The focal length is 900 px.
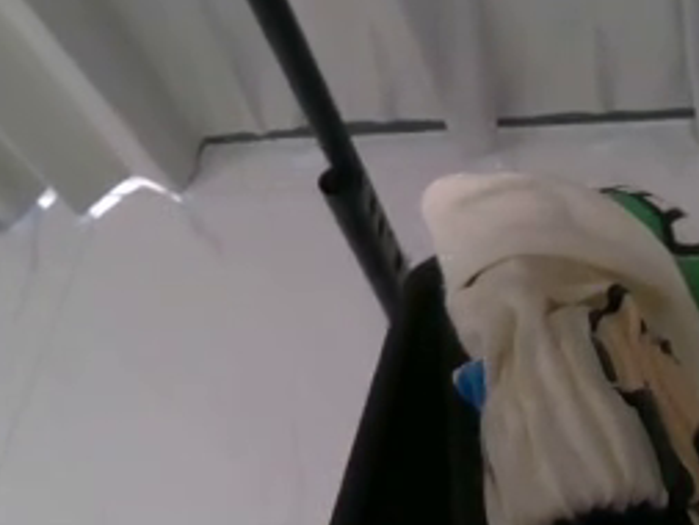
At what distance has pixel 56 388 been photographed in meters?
1.546

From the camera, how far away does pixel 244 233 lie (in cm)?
160.9

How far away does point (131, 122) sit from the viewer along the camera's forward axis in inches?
61.76

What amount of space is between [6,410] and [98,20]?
0.667m

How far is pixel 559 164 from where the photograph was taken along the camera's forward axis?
1478 mm

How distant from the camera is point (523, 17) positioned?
1399 millimetres

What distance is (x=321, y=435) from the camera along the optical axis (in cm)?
135.4

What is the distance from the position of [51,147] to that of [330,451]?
75.9 centimetres

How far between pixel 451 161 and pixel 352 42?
25.8 cm

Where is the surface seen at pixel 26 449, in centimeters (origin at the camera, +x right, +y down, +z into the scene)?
(-52.9, 30.8, 149.6)

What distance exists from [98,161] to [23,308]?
299mm

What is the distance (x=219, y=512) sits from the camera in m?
1.334

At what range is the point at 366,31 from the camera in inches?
58.09

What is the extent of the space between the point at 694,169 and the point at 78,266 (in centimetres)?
108.7

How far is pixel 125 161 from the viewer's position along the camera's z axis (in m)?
1.665

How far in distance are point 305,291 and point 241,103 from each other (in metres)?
0.395

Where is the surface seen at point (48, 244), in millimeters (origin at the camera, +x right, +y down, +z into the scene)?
(-563, -32, 1727)

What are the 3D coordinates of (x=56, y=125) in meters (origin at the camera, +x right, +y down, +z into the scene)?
(-0.507, -0.236, 1.606)
